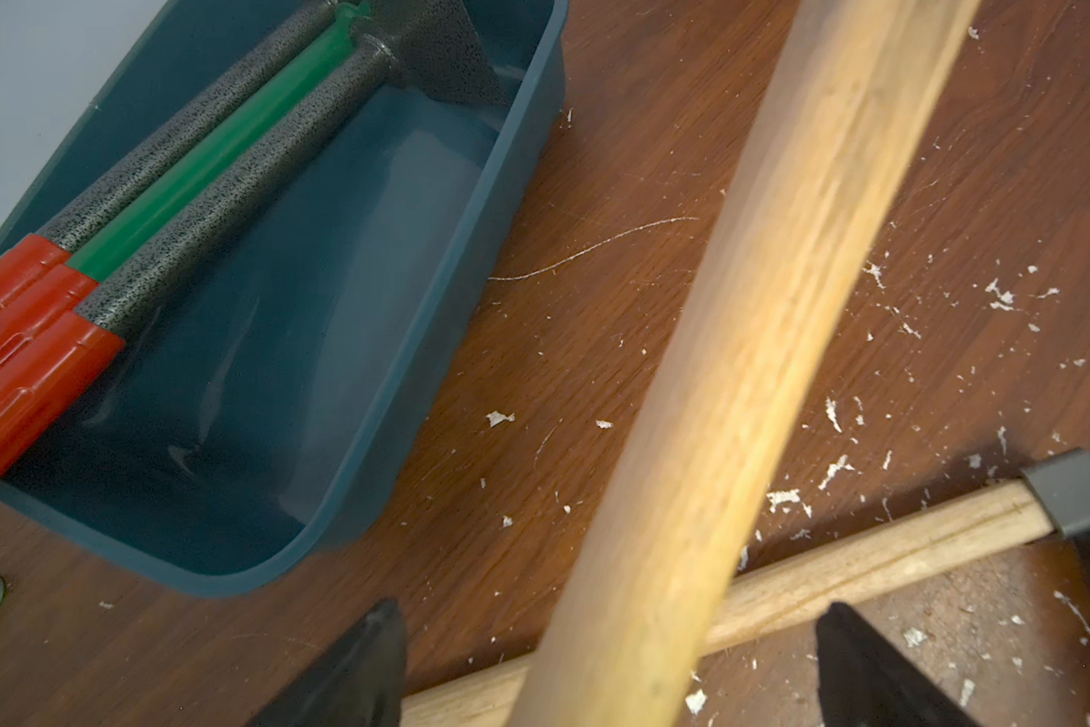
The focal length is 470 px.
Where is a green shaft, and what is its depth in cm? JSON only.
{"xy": [130, 230], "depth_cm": 23.9}
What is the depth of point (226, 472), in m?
0.265
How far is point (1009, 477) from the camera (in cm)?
23.6
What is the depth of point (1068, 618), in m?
0.217
